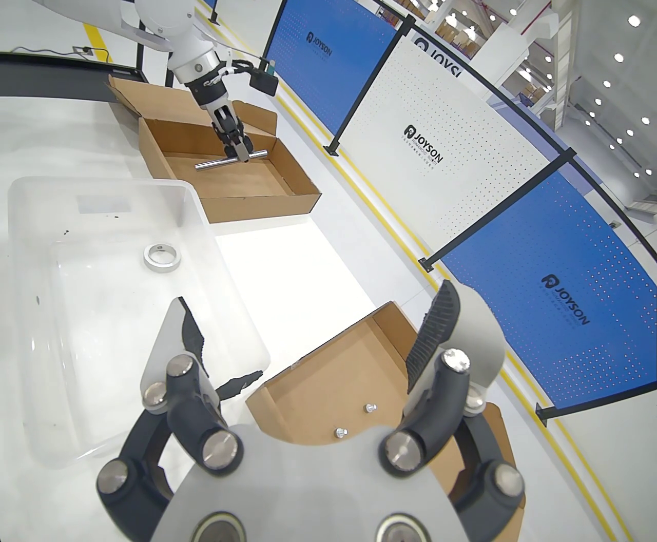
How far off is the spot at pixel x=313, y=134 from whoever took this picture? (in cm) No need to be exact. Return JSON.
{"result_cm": 212}
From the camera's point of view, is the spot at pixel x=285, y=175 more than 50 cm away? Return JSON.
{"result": true}
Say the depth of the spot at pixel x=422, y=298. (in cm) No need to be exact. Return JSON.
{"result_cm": 174}
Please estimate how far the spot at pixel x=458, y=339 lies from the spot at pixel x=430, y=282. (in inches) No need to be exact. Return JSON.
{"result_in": 79}
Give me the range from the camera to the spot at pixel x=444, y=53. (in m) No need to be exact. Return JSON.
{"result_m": 1.45}
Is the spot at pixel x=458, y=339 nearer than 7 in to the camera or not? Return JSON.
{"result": true}
